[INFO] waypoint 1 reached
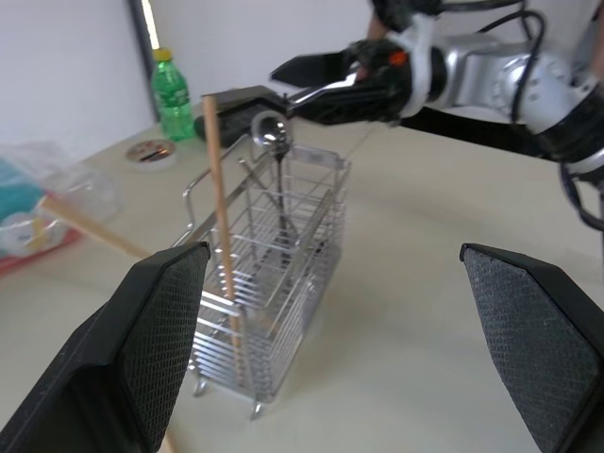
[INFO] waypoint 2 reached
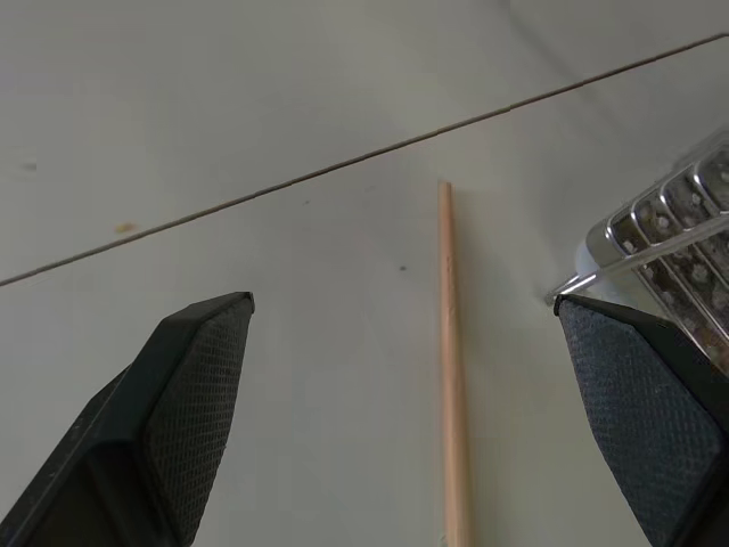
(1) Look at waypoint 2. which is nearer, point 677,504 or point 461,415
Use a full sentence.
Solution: Comparing point 677,504 and point 461,415, the smaller distance from the camera belongs to point 677,504.
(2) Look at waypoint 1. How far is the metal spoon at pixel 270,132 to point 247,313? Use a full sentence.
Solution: The metal spoon at pixel 270,132 and point 247,313 are 19.9 centimeters apart.
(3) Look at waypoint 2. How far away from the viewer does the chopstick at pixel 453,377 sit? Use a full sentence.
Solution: The camera sees the chopstick at pixel 453,377 at a depth of 14.5 centimeters.
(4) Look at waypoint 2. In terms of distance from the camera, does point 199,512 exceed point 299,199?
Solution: Nope.
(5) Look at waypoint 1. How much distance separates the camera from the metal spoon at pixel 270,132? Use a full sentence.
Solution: Seen from the camera, the metal spoon at pixel 270,132 lies at a depth of 36.7 centimeters.
